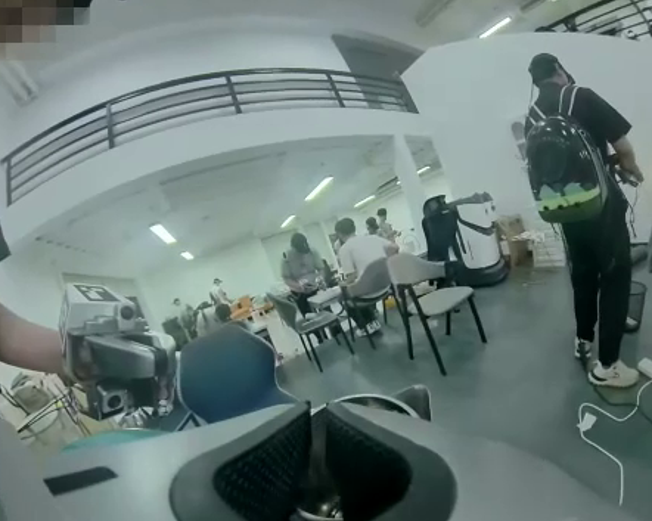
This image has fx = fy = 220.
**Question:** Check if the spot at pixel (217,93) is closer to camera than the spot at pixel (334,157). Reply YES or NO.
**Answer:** YES

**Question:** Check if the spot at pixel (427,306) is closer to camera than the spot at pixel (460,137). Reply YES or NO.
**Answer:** YES

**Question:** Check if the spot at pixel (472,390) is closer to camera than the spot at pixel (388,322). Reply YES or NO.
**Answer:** YES

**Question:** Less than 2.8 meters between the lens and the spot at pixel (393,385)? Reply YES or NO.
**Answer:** YES

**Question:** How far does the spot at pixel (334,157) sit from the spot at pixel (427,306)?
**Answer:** 3.74 meters

